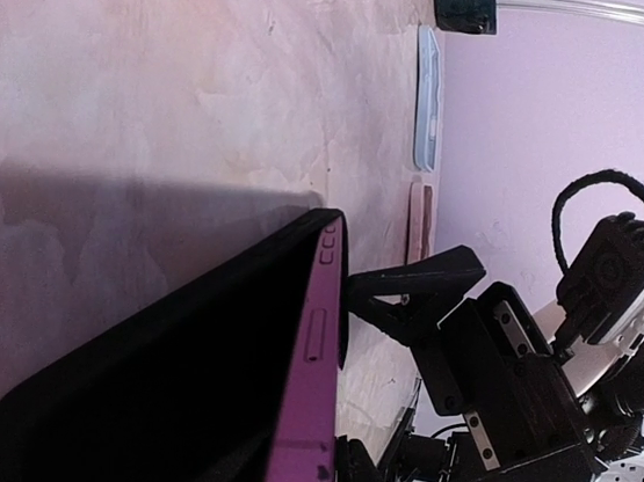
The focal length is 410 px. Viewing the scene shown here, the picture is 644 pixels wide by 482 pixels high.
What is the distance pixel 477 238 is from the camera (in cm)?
67.2

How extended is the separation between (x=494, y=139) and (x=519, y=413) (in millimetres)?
593

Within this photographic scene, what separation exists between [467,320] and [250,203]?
143 millimetres

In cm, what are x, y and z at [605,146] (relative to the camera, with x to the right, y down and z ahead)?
(49.7, -16.9, 58.9)

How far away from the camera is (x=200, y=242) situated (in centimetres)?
9.9

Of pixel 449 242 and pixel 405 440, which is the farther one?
pixel 449 242

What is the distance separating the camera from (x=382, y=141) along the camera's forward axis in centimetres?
26.3

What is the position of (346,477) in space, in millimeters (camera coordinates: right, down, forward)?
(5, 48, 73)

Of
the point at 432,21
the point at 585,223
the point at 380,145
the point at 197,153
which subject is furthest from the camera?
the point at 585,223

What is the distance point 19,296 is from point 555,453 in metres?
0.191

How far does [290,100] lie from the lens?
136 millimetres

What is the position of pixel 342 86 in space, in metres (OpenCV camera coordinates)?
(0.010, -0.072, 0.182)

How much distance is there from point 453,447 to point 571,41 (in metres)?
0.725

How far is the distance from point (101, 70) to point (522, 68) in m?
0.767

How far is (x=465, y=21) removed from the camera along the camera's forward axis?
0.481 m

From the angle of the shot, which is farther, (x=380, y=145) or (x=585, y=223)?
(x=585, y=223)

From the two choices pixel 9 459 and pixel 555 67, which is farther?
pixel 555 67

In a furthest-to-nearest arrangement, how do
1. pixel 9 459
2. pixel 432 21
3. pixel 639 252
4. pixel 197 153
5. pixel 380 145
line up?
pixel 432 21, pixel 380 145, pixel 639 252, pixel 197 153, pixel 9 459

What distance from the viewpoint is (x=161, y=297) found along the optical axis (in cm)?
8.7

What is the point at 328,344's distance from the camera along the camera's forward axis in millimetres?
88

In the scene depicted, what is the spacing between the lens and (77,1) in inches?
2.16

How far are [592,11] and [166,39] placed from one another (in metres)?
0.851

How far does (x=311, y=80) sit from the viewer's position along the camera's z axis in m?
0.150
